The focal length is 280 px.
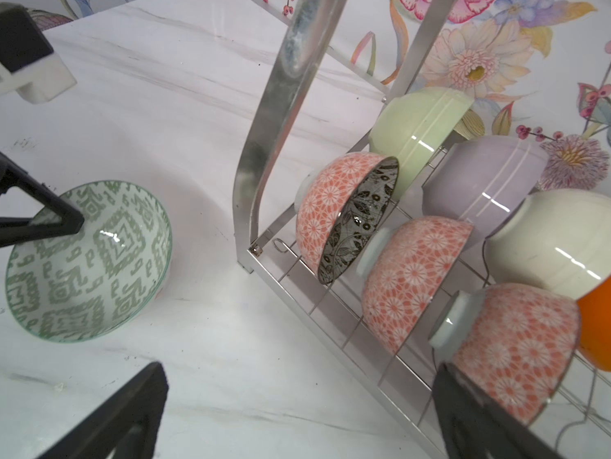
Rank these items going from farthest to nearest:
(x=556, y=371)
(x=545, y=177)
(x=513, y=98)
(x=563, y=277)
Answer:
(x=545, y=177) → (x=513, y=98) → (x=563, y=277) → (x=556, y=371)

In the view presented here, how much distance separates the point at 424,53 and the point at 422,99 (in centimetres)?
8.1

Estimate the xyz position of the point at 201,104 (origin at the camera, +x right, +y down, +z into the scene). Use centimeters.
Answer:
(-14.8, -16.6, 37.8)

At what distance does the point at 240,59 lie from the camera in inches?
16.99

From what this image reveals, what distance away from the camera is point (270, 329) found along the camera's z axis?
0.270 m

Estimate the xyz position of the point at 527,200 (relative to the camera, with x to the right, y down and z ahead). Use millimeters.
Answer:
(199, -25, 253)

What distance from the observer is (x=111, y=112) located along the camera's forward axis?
1.136 ft

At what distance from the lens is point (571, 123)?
0.379 m

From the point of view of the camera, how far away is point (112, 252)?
0.251 metres

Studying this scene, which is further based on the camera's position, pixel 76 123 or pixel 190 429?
pixel 76 123

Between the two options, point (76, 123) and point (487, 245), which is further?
point (76, 123)

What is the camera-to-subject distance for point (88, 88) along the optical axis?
357 millimetres

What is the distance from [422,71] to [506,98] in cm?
12.8

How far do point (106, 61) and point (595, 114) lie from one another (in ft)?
2.202

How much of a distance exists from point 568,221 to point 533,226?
21 mm

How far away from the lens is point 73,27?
1.317 feet

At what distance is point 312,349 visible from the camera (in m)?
0.270

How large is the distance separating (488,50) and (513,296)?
357 millimetres

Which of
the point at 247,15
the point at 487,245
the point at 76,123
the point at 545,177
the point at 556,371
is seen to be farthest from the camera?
the point at 247,15

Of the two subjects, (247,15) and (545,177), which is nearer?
(545,177)

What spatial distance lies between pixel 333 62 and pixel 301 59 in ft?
1.293

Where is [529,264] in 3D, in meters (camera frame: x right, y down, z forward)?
(0.187, 0.027, 0.235)

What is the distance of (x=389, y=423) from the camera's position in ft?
0.836
